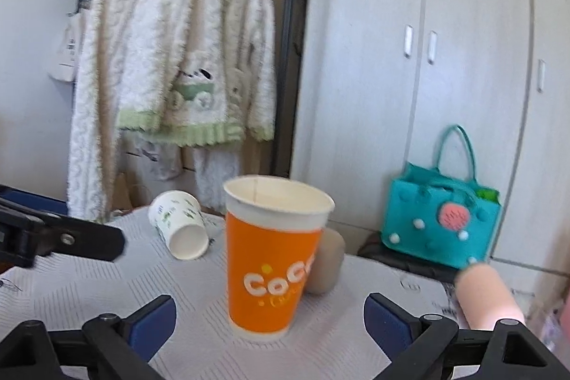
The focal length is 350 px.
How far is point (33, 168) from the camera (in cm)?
125.9
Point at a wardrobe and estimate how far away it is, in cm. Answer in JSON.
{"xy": [471, 11], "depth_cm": 76.7}
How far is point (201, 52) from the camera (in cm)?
78.4
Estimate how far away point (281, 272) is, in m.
0.277
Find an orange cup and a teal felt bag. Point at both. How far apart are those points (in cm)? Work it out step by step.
Orange cup: pixel (276, 218), depth ≈ 25.4 cm
Teal felt bag: pixel (440, 218), depth ≈ 79.7 cm
Offset across the image ≈ 42.6 cm
Depth offset = 79.7 - 25.4 = 54.3 cm
Straight-line distance = sqrt(offset across the image^2 + depth offset^2) = sqrt(42.6^2 + 54.3^2) = 69.0 cm
